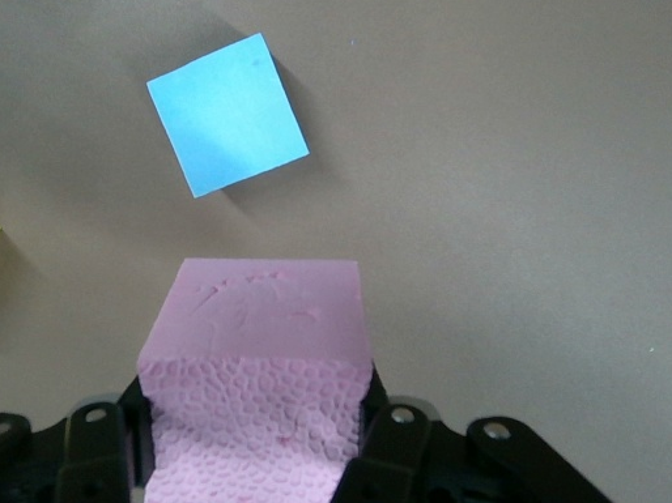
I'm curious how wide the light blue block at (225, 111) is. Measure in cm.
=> My estimate is 5.8 centimeters.
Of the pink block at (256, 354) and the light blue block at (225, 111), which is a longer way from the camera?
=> The light blue block is more distant.
